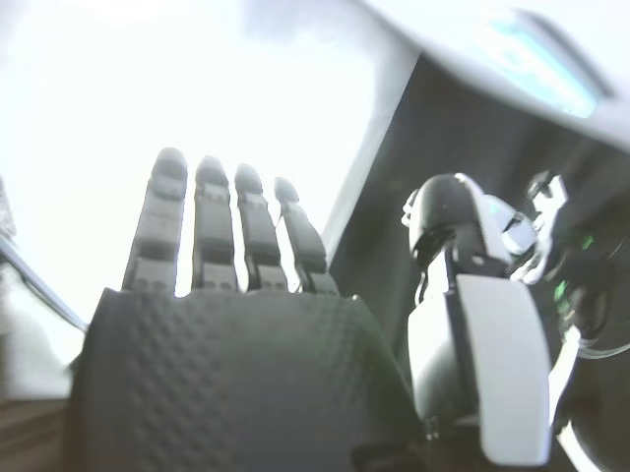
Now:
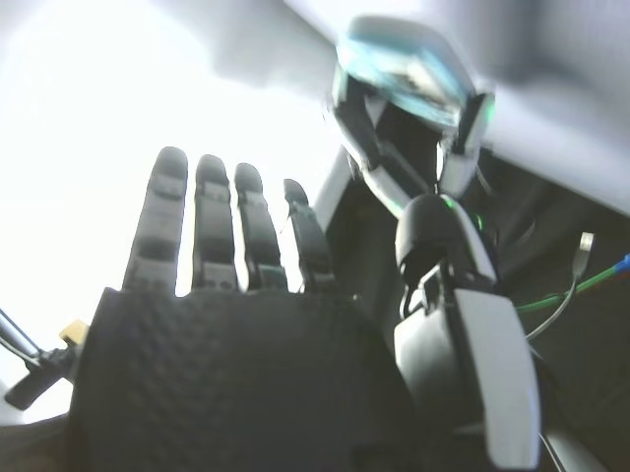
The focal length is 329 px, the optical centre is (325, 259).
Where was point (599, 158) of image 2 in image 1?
out of view
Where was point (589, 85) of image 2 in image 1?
out of view
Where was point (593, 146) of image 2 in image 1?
out of view
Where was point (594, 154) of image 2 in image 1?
out of view
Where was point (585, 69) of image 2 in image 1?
out of view
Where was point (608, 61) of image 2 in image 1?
out of view
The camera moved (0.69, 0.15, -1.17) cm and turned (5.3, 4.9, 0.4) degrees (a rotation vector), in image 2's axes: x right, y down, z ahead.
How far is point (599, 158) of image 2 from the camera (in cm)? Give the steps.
In image 1: out of view, so can't triangulate
Depth ≈ 39.7 cm
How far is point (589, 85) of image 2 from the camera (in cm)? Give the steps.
In image 1: out of view, so can't triangulate
Depth ≈ 24.9 cm
